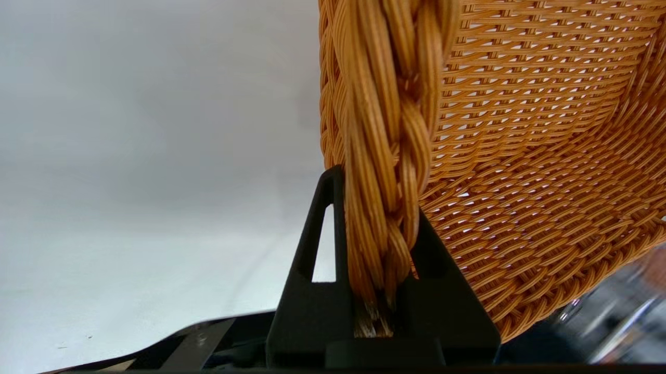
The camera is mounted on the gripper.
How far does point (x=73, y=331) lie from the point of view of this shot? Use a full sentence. Measured from the camera, point (x=73, y=331) is 223 millimeters away.
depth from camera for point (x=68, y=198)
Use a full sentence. Point (x=68, y=198) appears at a camera distance of 184 millimeters.
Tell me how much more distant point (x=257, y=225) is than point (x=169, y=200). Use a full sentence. Along the depth axis, point (x=257, y=225) lies beyond point (x=169, y=200) by 48 millimeters.
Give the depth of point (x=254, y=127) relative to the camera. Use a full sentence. The distance between the camera and point (x=254, y=127) comes out to 224 millimeters.
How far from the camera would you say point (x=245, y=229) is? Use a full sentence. Point (x=245, y=229) sits 260 millimeters from the camera.
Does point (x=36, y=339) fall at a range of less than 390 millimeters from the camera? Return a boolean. true
